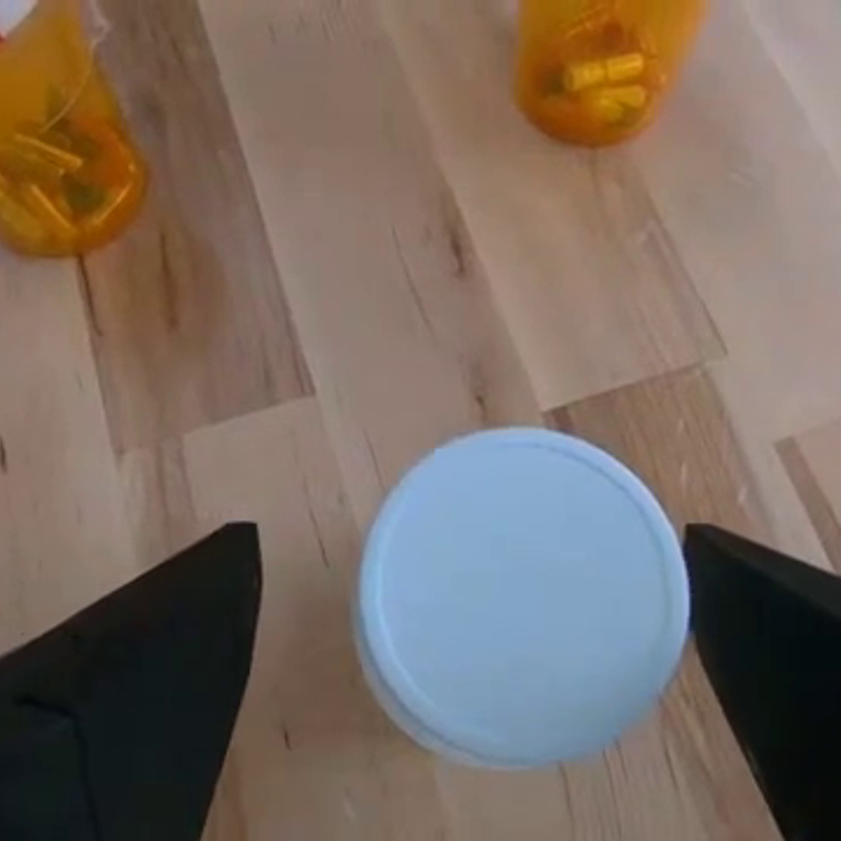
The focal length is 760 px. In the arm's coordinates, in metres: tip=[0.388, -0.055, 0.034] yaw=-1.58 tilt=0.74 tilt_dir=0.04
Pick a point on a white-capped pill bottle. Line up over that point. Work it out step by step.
White-capped pill bottle: pixel (522, 594)
Spot straight below the gripper: (483, 550)
Gap right in the image: about 0.002 m
Gap up in the image: about -0.011 m
Image right, in the arm's axes = (cos(yaw), sin(yaw)) = (cos(-1.58), sin(-1.58)) = (-0.009, -1.000)
Image up, in the arm's axes = (-sin(yaw), cos(yaw)) = (1.000, -0.009)
Move = gap right * image right + gap up * image up = 0.002 * (-0.009, -1.000) + (-0.011) * (1.000, -0.009) = (-0.011, -0.002) m
Goal = tip + move = (0.388, -0.055) + (-0.011, -0.002) = (0.377, -0.057) m
Length of the move = sqrt((-0.011)^2 + (-0.002)^2) = 0.011 m
Already lined up (within 0.02 m)? 0.011 < 0.02, so yes
